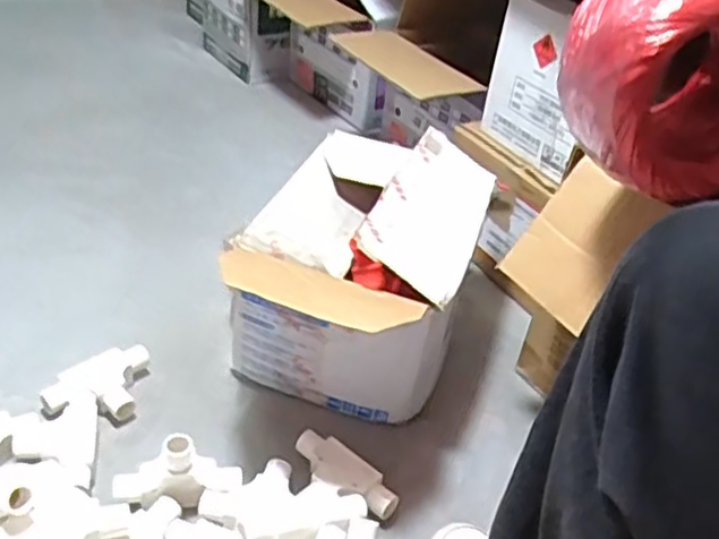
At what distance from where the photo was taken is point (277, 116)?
120.2 cm

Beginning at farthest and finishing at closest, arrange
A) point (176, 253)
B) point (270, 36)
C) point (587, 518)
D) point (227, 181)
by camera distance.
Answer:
point (270, 36), point (227, 181), point (176, 253), point (587, 518)

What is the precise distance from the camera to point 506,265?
2.348ft

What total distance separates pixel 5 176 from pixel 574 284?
2.517ft

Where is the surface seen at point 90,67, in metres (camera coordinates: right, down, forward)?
(-0.447, -0.336, 1.259)

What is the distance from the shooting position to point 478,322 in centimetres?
93.7

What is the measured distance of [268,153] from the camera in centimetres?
114.1

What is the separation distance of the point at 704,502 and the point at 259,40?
1127 millimetres

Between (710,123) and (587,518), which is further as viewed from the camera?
(710,123)

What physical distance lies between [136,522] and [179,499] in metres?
0.044

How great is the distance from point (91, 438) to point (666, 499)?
1.802ft

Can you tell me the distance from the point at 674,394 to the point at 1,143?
3.359 ft

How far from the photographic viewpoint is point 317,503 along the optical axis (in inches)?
25.34

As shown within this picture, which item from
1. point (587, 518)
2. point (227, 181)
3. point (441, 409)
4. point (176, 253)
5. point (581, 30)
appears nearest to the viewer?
point (587, 518)

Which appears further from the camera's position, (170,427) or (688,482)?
(170,427)

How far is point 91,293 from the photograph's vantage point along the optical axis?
0.880 m

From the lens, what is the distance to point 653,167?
20.16 inches

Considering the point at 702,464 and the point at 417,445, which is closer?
the point at 702,464

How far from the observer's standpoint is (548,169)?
86.7cm

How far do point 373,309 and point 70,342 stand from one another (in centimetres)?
37.1

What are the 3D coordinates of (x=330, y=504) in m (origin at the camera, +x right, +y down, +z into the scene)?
(-0.025, 0.197, 0.637)

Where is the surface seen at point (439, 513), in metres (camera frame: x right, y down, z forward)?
(0.073, 0.221, 0.687)

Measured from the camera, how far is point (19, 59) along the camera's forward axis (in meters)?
1.249
